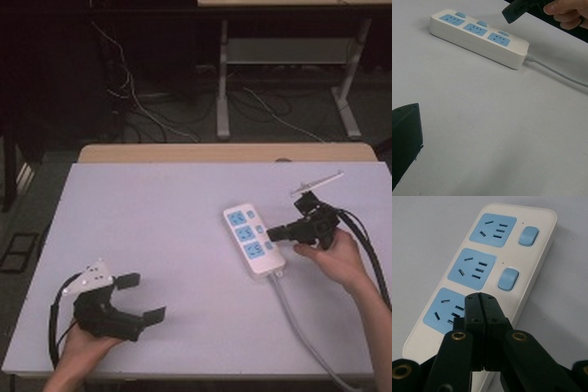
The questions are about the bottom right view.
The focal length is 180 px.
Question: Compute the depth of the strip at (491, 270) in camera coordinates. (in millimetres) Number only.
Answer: 146

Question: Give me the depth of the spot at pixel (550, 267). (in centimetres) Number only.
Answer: 17.1

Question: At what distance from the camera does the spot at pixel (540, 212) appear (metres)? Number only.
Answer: 0.160

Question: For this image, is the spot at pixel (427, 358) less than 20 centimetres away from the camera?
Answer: yes

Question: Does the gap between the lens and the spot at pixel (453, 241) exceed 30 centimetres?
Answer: no

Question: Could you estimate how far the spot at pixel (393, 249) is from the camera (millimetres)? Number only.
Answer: 220

